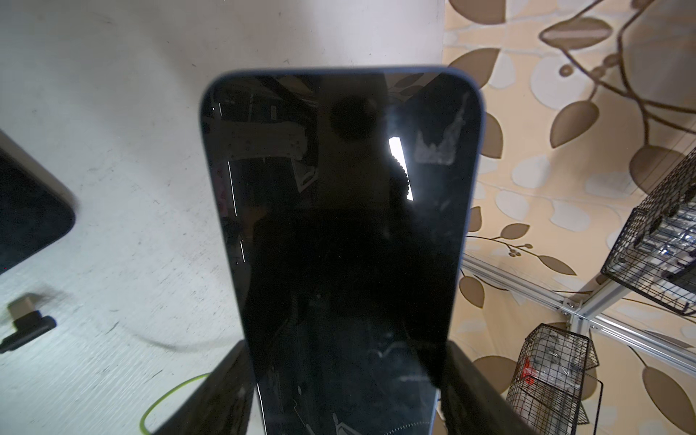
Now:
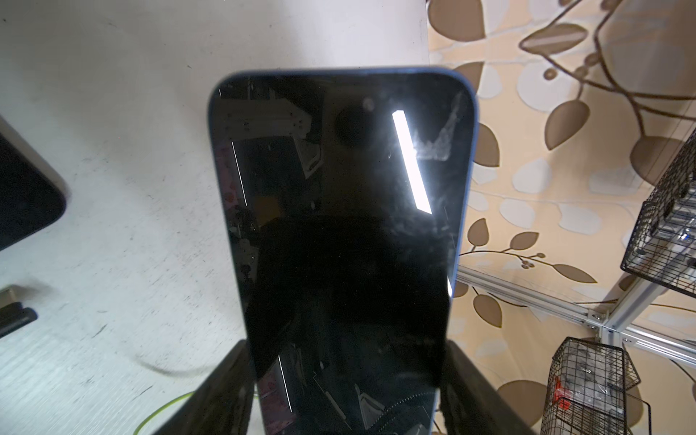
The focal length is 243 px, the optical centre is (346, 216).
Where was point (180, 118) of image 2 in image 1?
[185, 121]
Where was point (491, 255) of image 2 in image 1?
[481, 241]
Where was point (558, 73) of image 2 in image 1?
[574, 70]
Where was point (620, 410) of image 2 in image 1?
[577, 387]
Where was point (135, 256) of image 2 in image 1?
[143, 258]
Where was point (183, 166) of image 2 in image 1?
[189, 170]
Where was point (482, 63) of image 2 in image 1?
[498, 50]
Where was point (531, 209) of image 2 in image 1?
[525, 203]
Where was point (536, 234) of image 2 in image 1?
[527, 226]
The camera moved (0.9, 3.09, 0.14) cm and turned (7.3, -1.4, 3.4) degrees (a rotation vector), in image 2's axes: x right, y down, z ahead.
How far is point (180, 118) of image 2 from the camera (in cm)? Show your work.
Match in image 1: (185, 121)
Lens distortion: small
With the camera's turn undone = (185, 121) rotated by (-7.3, 1.4, -3.4) degrees = (195, 165)
Parallax in y = 165 − 118 = 47 px
Pixels from centre = 165 − 216 = -51 px
Depth = (focal length × move down − pixels from centre × move ahead) / parallax = (243 × 3.09 − (-51) × 0.14) / 47 = (750.87 − (-7.14)) / 47 = 758.01 / 47 = 16.1 cm
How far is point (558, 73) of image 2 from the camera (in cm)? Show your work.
Match in image 1: (574, 70)
Lens distortion: small, but non-square pixels can throw off triangulation
Depth ≈ 37.0 cm
